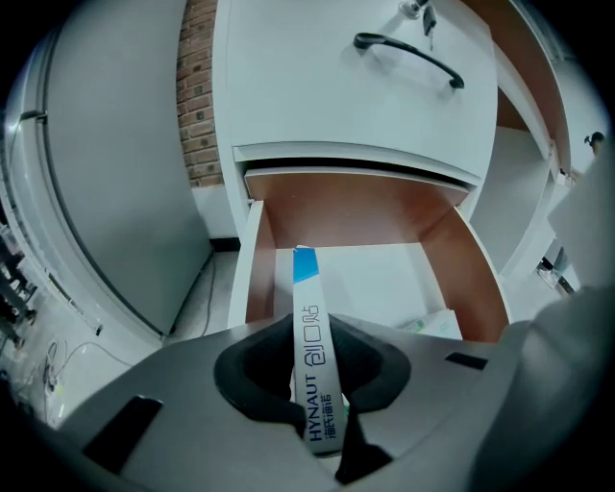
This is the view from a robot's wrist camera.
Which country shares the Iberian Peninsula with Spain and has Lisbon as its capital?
Portugal
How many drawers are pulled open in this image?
One drawer
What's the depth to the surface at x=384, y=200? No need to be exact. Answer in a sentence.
Its depth is about 167mm.
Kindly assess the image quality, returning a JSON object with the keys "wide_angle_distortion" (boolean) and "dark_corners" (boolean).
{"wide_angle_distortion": true, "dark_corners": true}
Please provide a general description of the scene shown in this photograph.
A gripper holds a slim white box with a blue end and printed lettering above an open drawer. The drawer belongs to a white cabinet and has brown inner sides and a pale base. A section of brick wall and a large grey panel are visible to the left.
